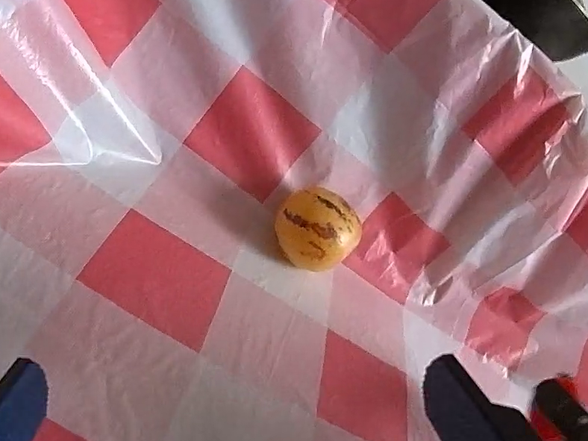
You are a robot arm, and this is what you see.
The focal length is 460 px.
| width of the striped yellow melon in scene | 1.7 in |
